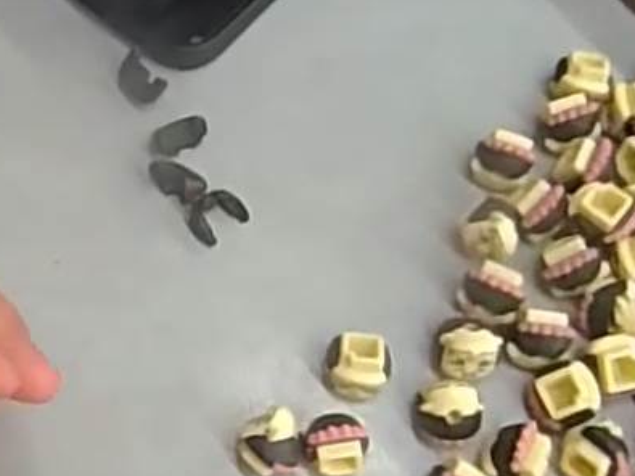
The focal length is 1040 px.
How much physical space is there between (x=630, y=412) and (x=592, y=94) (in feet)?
0.292

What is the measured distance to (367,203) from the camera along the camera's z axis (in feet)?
0.979

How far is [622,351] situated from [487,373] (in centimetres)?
3.5

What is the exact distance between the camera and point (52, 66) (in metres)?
0.306

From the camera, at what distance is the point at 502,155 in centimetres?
29.2

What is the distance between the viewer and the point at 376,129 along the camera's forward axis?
30.6 centimetres

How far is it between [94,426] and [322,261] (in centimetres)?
7.7

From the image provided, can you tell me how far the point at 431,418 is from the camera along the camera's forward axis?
266 millimetres

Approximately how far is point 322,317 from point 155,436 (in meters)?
0.055

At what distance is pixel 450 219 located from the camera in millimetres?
297

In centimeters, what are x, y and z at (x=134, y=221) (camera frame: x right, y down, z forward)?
(-5.2, -0.5, 28.9)

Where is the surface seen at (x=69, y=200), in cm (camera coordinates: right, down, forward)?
(-7.0, -1.1, 28.9)

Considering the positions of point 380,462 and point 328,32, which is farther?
point 328,32

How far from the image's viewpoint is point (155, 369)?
10.82 inches

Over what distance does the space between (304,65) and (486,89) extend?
0.178ft

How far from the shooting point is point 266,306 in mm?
284

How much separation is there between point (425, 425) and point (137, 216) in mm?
97

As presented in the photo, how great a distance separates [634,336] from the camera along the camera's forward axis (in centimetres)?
27.7

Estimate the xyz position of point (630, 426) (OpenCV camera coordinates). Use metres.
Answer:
(0.081, 0.049, 0.282)

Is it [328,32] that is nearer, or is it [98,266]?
[98,266]
